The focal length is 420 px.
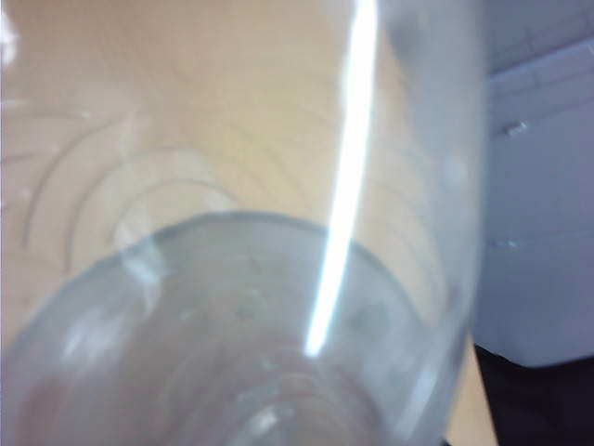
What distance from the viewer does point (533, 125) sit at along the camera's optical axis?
151.9cm

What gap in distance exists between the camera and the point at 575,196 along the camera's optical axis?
1.473 meters

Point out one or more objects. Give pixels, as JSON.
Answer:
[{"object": "bottle", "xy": [251, 325]}]

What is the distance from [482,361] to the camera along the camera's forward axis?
146.6 cm

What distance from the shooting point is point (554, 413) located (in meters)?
1.089

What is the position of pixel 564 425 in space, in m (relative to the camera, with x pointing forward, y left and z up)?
(1.030, -0.642, -0.497)

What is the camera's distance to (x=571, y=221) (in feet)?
4.899

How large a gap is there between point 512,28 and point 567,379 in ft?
3.862

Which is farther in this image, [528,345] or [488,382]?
[528,345]

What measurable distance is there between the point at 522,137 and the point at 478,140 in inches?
5.87

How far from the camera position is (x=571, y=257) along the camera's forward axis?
4.955ft

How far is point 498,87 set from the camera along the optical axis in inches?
61.62

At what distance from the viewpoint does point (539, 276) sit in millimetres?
1576

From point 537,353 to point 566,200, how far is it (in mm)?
595

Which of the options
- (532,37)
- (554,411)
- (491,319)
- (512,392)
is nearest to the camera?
(554,411)

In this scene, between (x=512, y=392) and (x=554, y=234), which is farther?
(x=554, y=234)

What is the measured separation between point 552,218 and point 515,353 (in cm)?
54.9

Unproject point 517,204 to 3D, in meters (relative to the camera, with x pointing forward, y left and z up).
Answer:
(1.583, -0.803, 0.063)
